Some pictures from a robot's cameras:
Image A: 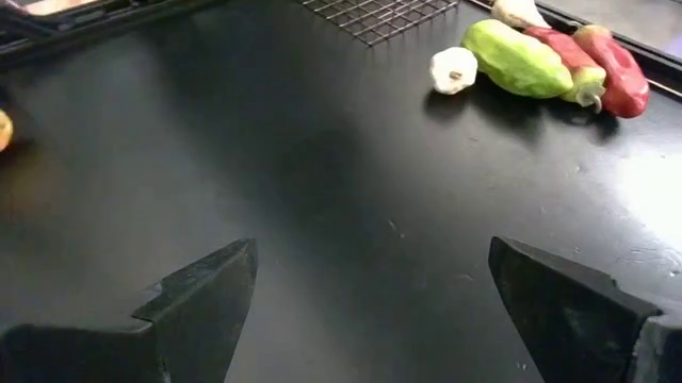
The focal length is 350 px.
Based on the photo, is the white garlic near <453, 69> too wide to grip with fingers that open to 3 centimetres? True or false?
True.
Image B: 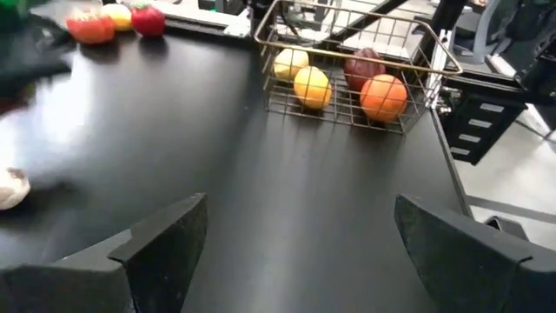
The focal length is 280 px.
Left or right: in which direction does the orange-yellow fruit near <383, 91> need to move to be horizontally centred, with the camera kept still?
left
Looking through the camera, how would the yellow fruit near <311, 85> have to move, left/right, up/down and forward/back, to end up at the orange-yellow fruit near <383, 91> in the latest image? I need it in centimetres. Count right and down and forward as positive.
(11.0, 1.1, -1.0)
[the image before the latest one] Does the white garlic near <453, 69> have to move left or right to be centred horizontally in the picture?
left
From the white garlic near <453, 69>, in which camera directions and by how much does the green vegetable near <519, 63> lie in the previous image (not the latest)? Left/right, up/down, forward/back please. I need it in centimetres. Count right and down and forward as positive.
(6.0, -0.4, -0.8)
